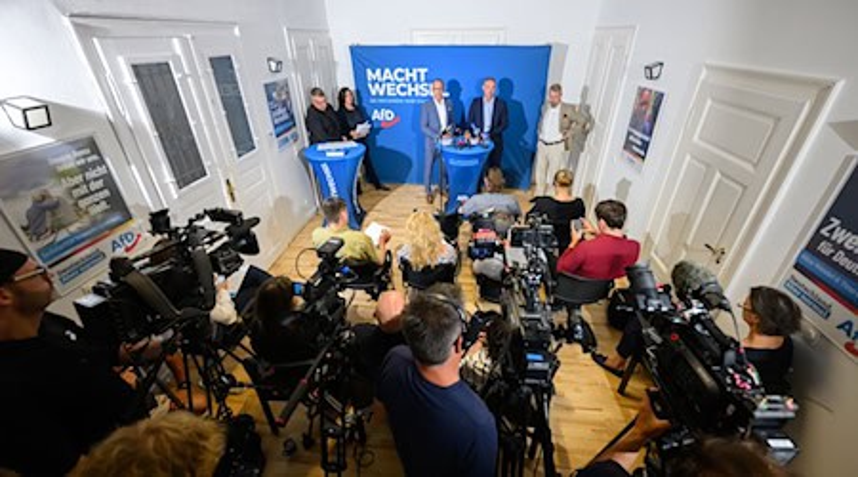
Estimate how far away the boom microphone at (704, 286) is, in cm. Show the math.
Edge pixels: (671, 284), (729, 302)
Real size across the view ~ 26.4 cm
Size in pixels = sqrt((729 - 671)**2 + (302 - 284)**2) = 61 px
Focal length ~ 350 px
Distance from the camera = focal length * real size / size in pixels = 350 * 26.4 / 61 = 151.5 cm
